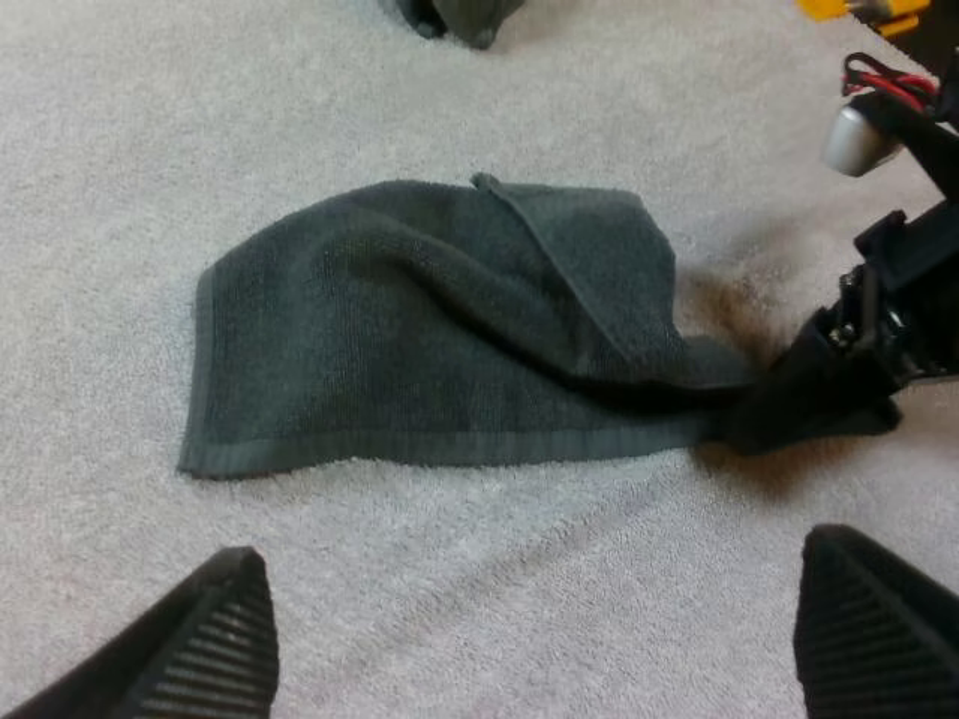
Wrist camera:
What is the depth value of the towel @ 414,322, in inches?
17.3 in
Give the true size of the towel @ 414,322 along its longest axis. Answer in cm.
22.9 cm
